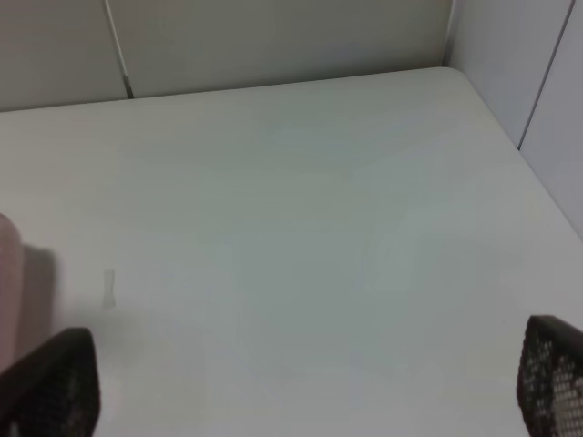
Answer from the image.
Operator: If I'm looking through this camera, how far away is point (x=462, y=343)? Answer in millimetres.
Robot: 424 mm
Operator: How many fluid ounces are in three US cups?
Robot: Three US cups hold 24 US fluid ounces.
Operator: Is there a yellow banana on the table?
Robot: No, there is no banana in view.
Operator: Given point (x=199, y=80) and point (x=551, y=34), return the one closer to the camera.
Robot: point (x=551, y=34)
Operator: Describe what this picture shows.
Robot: It shows a mostly bare, pale tabletop with light grey panels behind it and to the right, a pinkish object partly in view at the left edge, and dark gripper tips in the lower corners.
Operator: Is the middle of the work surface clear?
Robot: Yes, it's clear.
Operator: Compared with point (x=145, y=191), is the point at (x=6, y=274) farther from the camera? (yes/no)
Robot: no
